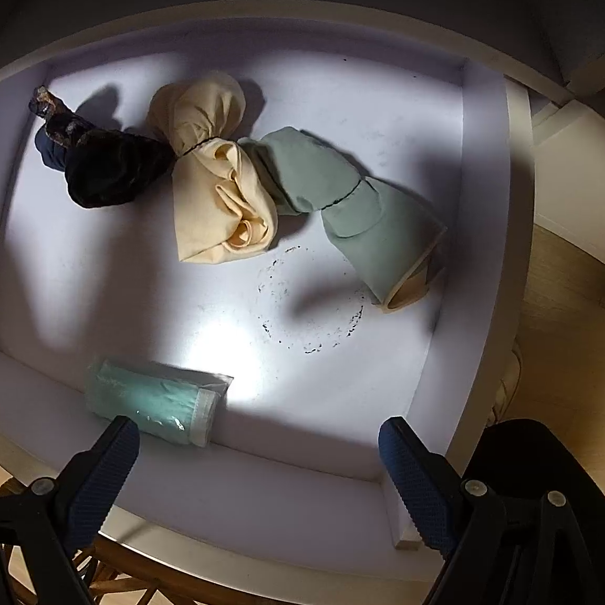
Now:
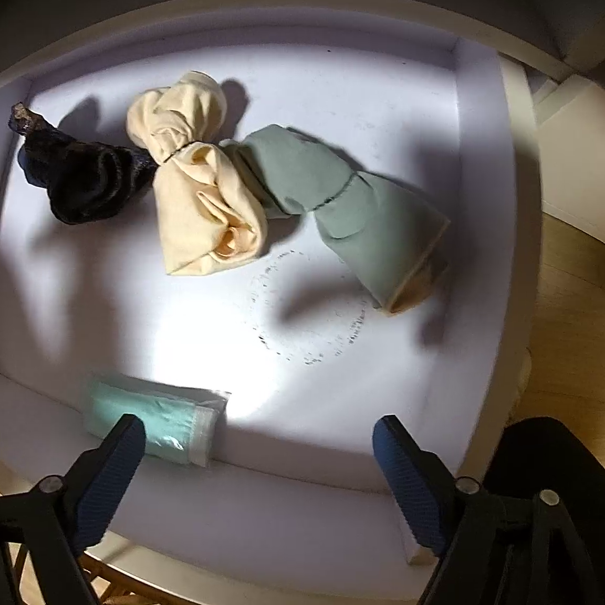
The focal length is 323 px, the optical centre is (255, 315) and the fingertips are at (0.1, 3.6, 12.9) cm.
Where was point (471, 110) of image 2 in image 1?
[474, 125]
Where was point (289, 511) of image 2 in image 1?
[284, 495]
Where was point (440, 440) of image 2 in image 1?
[427, 434]
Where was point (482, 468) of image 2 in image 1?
[466, 461]
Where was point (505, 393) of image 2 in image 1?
[489, 391]
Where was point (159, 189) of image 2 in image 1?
[177, 179]
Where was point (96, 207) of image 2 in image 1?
[115, 193]
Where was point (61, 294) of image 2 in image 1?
[71, 276]
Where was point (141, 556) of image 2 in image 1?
[152, 534]
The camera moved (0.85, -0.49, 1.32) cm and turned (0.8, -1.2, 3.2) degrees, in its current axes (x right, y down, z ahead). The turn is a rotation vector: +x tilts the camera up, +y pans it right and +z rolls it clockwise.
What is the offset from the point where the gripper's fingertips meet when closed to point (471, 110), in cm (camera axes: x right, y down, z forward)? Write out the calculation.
Match in image 1: (474, 125)
Lens distortion: too large to triangulate
Depth: about 14.7 cm
Right of the camera: about 14.6 cm
Down from the camera: about -13.9 cm
Offset = (right, down, depth) - fingertips = (14.6, -13.9, 14.7) - (0.1, 3.6, 12.9) = (14.5, -17.5, 1.8) cm
Would the fingertips close on that exact spot? no
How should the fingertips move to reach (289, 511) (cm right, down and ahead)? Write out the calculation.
Match in image 1: (284, 495)
Lens distortion: too large to triangulate
Depth: about 18.9 cm
Right of the camera: about 2.3 cm
Down from the camera: about 13.3 cm
Offset = (right, down, depth) - fingertips = (2.3, 13.3, 18.9) - (0.1, 3.6, 12.9) = (2.2, 9.7, 6.0) cm
Would the fingertips close on that exact spot? no
